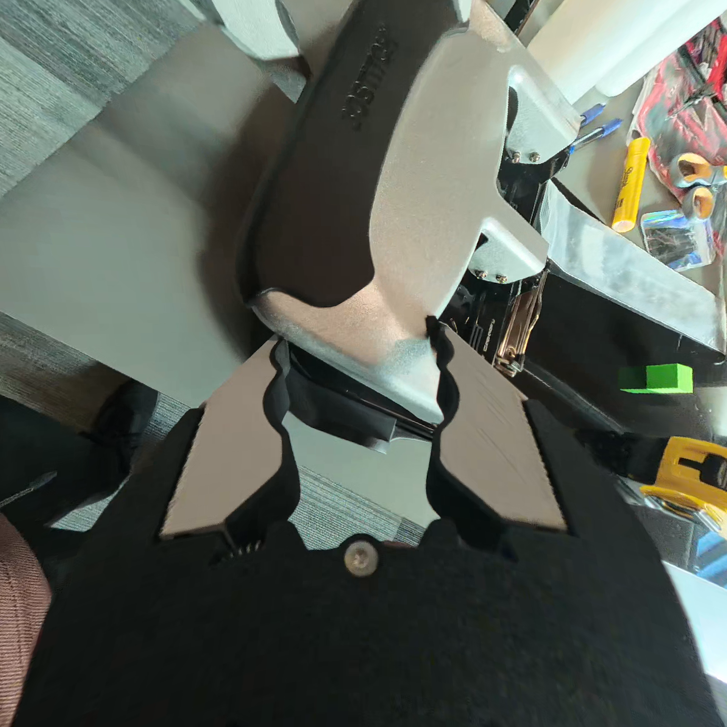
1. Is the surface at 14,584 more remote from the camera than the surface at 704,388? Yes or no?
no
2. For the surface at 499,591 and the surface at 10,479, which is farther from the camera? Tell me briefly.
The surface at 10,479.
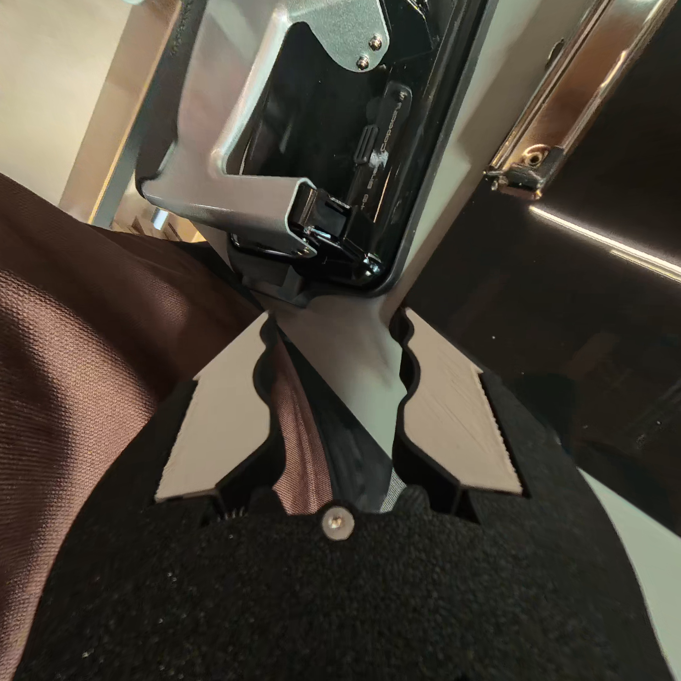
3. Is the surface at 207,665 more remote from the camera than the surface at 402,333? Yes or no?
no
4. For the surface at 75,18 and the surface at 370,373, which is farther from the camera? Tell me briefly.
The surface at 75,18.
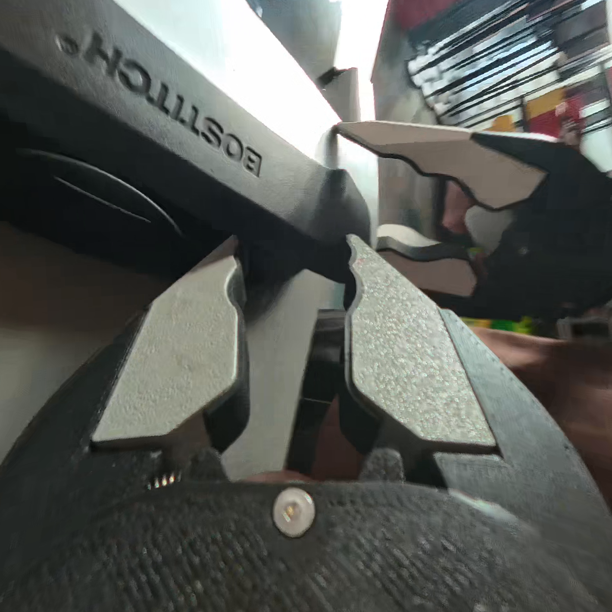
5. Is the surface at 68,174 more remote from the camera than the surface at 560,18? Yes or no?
no
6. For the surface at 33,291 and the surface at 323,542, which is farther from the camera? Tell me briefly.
The surface at 33,291.
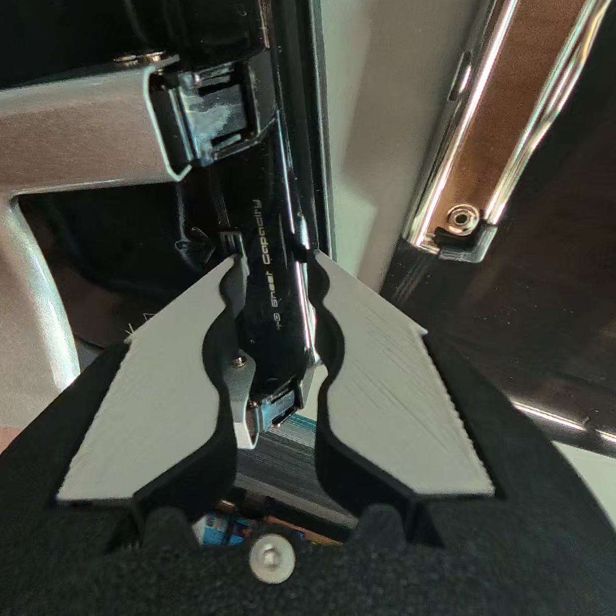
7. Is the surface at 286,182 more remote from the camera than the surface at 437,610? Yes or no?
yes
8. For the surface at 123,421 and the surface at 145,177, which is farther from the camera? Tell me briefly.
The surface at 145,177.
